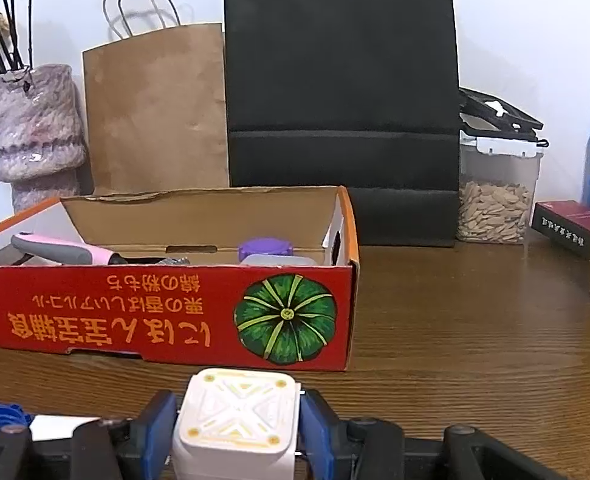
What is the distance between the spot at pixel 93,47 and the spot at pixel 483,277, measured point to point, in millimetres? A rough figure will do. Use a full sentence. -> Measured in 3D, the distance from the spot at pixel 93,47 to the spot at pixel 483,277 is 582 mm.
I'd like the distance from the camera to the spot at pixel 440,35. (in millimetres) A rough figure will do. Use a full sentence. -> The camera sees the spot at pixel 440,35 at a depth of 431 mm.
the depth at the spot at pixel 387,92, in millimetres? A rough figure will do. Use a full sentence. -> The distance between the lens and the spot at pixel 387,92 is 457 mm.
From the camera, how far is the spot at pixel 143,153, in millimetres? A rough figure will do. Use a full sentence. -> The spot at pixel 143,153 is at a depth of 536 mm.
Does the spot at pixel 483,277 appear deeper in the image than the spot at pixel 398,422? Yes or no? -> Yes
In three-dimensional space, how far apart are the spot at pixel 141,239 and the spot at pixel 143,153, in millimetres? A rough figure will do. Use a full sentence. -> The distance of the spot at pixel 141,239 from the spot at pixel 143,153 is about 119 mm.
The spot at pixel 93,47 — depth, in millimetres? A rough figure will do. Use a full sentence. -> The camera's distance to the spot at pixel 93,47 comes out to 564 mm.
